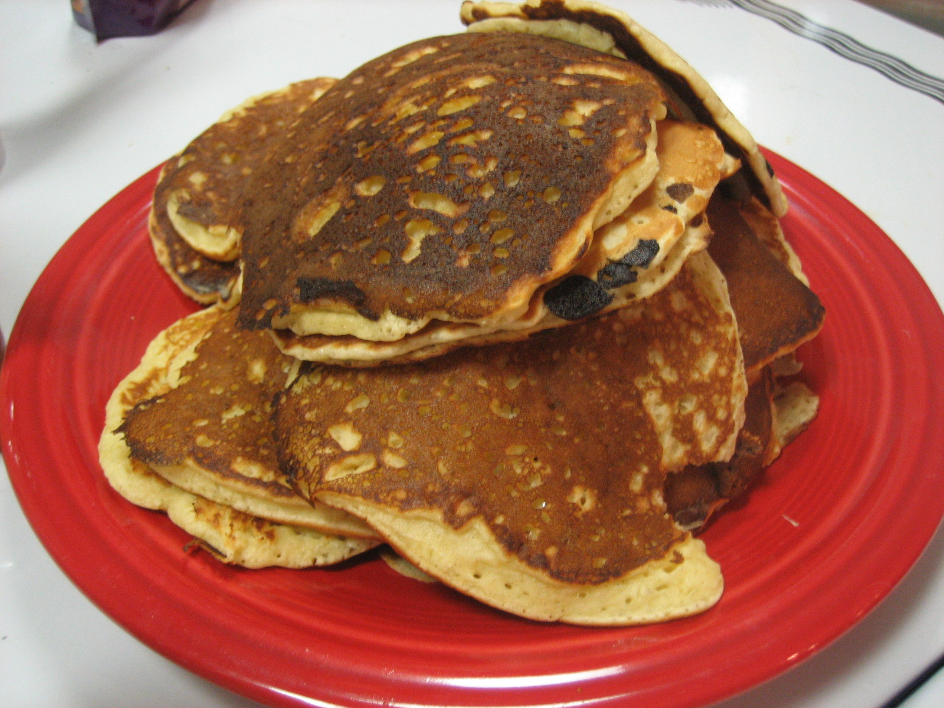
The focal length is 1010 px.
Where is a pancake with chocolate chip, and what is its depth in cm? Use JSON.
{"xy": [540, 454], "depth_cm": 28.5}
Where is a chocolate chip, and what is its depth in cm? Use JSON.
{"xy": [577, 297], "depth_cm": 27.0}
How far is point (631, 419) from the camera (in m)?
0.30
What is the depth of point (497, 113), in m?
0.29
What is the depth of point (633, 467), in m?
0.29
